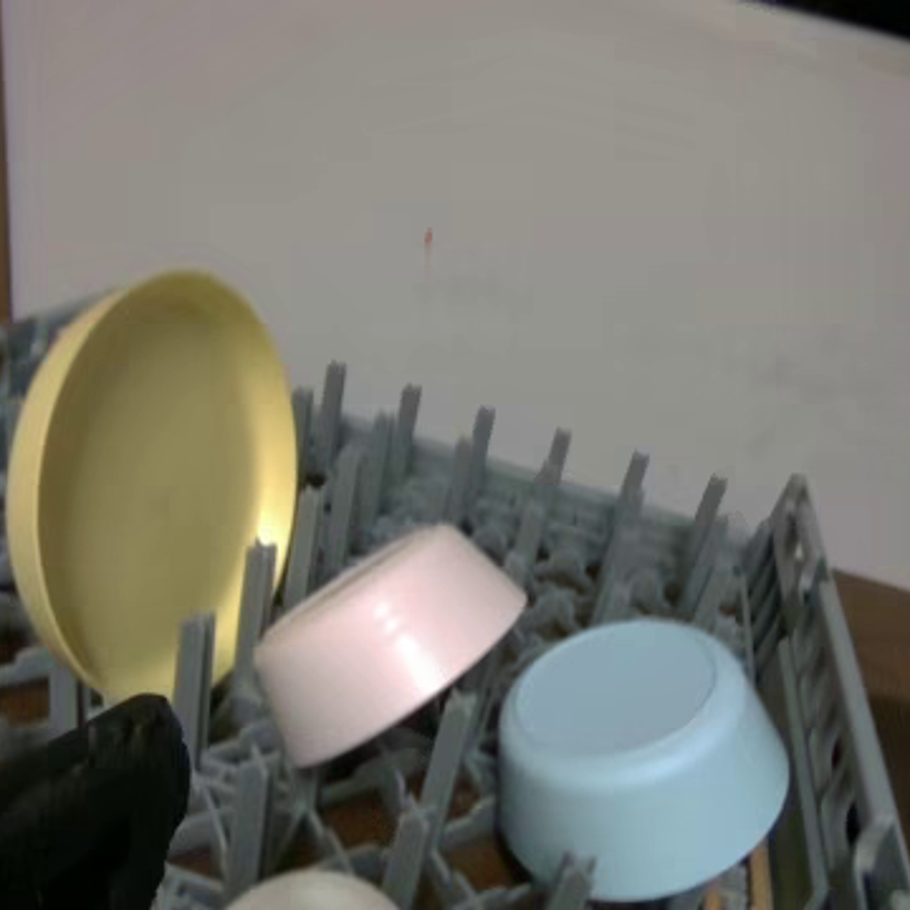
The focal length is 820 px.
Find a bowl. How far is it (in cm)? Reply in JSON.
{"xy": [643, 754], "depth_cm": 28.8}
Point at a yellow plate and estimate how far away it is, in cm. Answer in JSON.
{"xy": [155, 446], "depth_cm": 36.2}
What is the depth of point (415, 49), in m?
0.578
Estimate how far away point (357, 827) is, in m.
0.349
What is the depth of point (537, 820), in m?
0.300
